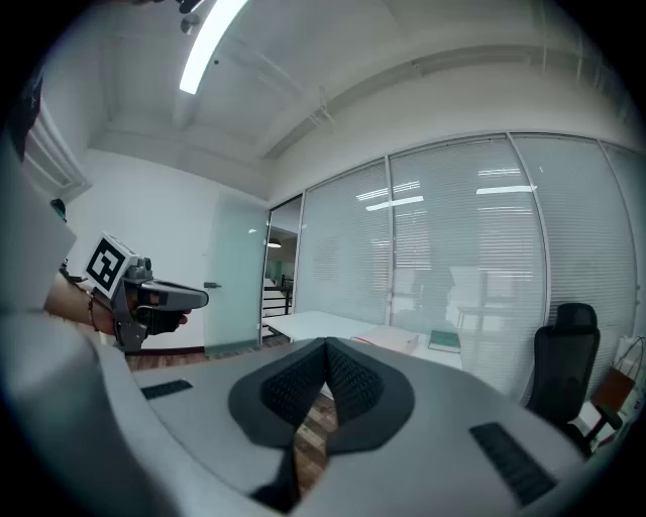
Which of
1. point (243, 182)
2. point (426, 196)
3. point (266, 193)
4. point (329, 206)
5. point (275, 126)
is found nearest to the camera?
point (426, 196)

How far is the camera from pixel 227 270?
6.715 feet

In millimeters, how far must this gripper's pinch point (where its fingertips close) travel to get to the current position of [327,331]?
916

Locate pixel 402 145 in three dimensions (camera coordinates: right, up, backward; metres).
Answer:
(0.734, 1.064, -1.145)

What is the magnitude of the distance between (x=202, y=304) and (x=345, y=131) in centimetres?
229.2

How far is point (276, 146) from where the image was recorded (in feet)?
8.020

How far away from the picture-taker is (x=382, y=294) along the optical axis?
115.2 centimetres

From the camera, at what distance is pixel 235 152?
2.174 meters

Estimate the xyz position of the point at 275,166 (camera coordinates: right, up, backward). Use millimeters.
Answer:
(-998, 1902, -2755)

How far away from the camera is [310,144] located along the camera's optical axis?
207.9 centimetres

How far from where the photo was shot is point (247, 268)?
7.514 feet

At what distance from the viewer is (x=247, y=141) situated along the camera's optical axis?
2252mm

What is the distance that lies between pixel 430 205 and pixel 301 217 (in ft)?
4.739

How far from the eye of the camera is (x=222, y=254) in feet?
6.560

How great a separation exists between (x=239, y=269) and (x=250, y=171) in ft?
5.861

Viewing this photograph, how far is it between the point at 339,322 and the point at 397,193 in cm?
116.6

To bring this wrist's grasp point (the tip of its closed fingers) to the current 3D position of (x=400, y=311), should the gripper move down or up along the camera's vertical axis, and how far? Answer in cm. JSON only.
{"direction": "down", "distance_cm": 33.6}

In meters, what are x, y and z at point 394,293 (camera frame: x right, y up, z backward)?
(0.533, -0.260, -1.087)

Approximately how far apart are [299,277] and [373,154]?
157.5cm

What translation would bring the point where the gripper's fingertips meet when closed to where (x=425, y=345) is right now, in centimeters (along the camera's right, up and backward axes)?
(57.0, -42.8, -58.2)

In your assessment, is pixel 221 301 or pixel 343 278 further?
pixel 221 301

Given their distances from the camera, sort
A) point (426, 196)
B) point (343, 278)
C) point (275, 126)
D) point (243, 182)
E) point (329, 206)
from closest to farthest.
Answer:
point (426, 196), point (343, 278), point (329, 206), point (275, 126), point (243, 182)

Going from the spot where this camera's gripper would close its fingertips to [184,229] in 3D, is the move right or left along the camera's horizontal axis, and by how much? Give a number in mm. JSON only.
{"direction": "left", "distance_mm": 1872}

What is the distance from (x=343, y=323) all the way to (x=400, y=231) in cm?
84.1

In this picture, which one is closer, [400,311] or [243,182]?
[400,311]

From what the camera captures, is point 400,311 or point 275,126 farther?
point 275,126

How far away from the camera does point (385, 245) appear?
3.900ft
